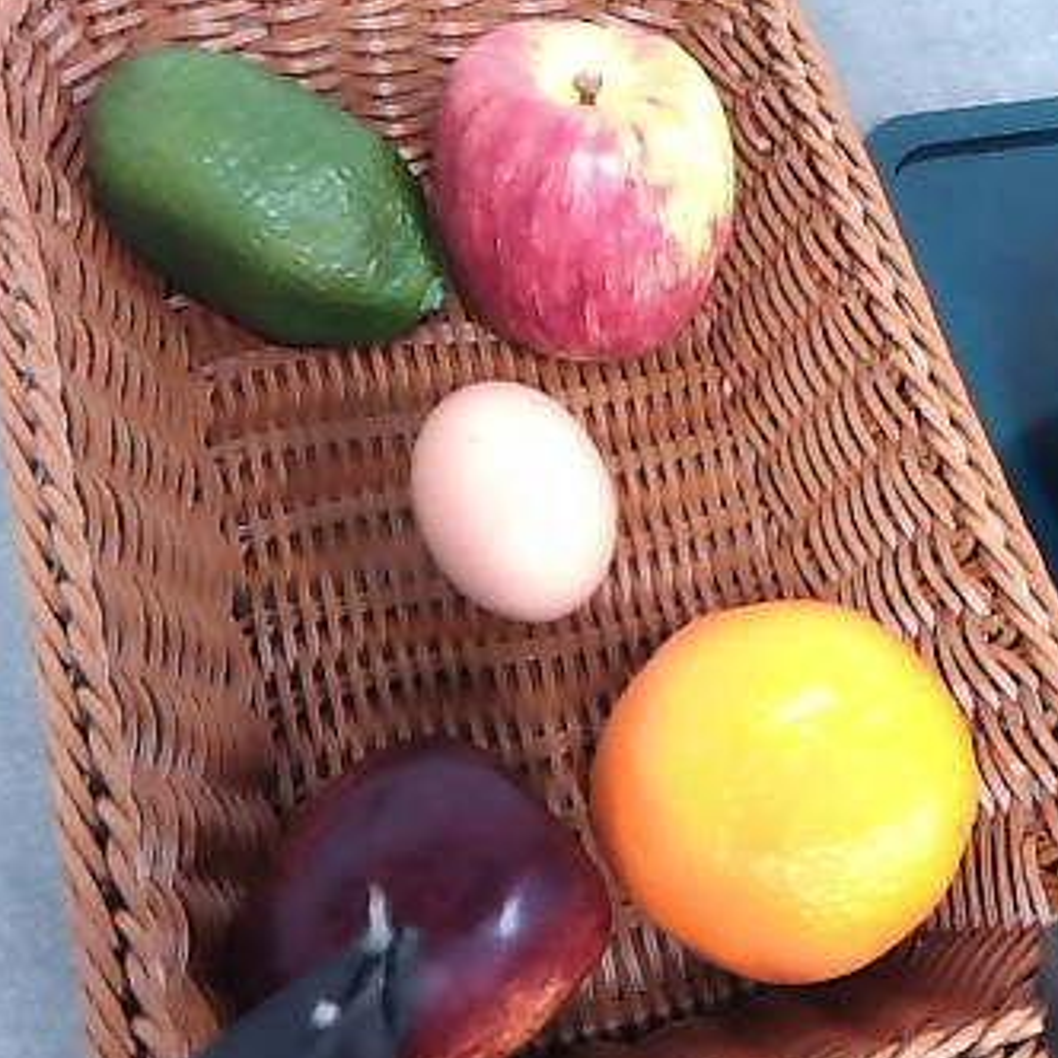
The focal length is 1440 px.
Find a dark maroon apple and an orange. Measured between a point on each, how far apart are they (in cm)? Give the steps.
Dark maroon apple: at (495, 890), depth ≈ 25.6 cm
Orange: at (785, 782), depth ≈ 27.2 cm
Offset in the image plane ≈ 5.5 cm
Depth offset = 27.2 - 25.6 = 1.6 cm
Distance = √(offset in the image plane² + depth offset²) = √(5.5² + 1.6²) = 5.7 cm
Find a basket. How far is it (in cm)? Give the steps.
Pixel: (246, 623)
Edges: (44, 689), (953, 374)
Size in the image = √((953 - 44)² + (689 - 374)²) = 962 px
Physical size ≈ 19.9 cm
Depth = focal length × physical size / size in the image = 1440 × 19.9 / 962 = 29.8 cm
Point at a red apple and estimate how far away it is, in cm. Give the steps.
Pixel: (581, 135)
Edges: (583, 23), (583, 355)
Size in the image = 355 - 23 = 332 px
Physical size ≈ 7.5 cm
Depth = focal length × physical size / size in the image = 1440 × 7.5 / 332 = 32.5 cm
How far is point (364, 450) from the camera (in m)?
0.35
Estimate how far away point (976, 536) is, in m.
0.31
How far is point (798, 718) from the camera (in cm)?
27.7
